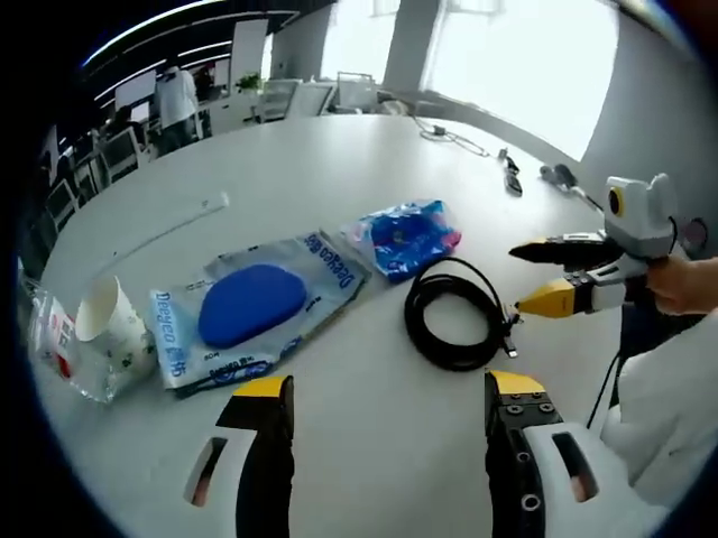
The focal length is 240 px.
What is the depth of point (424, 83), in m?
1.815
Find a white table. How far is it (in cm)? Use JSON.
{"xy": [337, 168], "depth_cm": 43.0}
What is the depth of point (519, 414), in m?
0.073
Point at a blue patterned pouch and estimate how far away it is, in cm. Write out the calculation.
Pixel: (406, 234)
Opposite edges: (387, 210), (422, 267)
Size in the image = √((422 - 387)² + (267 - 210)²) = 67 px
Physical size ≈ 7.7 cm
Distance = focal length · physical size / size in the image = 240 · 7.7 / 67 = 27.6 cm
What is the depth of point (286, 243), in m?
0.248
